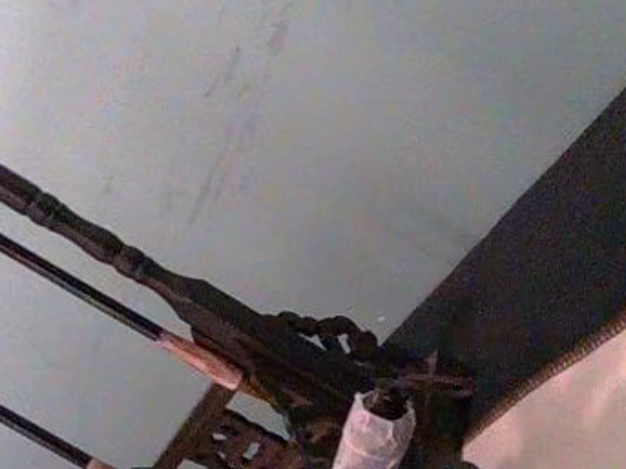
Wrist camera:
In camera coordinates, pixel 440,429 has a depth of 31 cm.
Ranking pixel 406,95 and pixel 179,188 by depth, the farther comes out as pixel 179,188.
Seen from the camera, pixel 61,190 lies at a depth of 51 cm.
